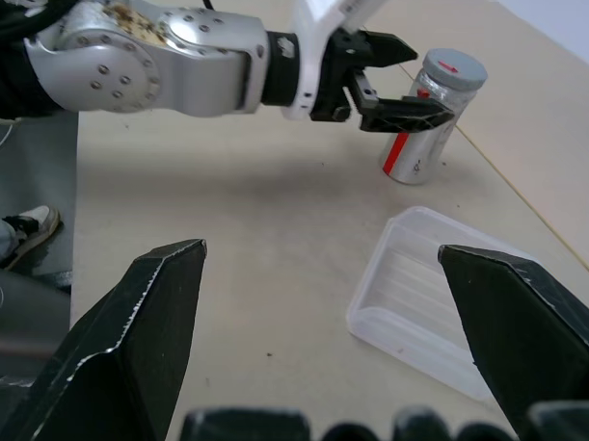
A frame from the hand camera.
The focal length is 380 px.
From the spot at pixel (307, 194), how far is the spot at pixel (114, 84), in m?
Answer:
0.159 meters
Depth estimate for the spot at pixel (291, 310), please. (in m)
Answer:
0.241 meters
how far away is the spot at pixel (307, 194) from the camera in this shot
(in m)
Answer:
0.312 meters
As seen in the photo, which lies farther from the camera: the spot at pixel (229, 135) or the spot at pixel (33, 220)?
Answer:
the spot at pixel (33, 220)
please estimate depth for the spot at pixel (489, 181)
(in m)
Answer:
0.372 meters
Now find how far the spot at pixel (291, 310) is from the spot at pixel (251, 312). (in m)
Answer:
0.025 meters
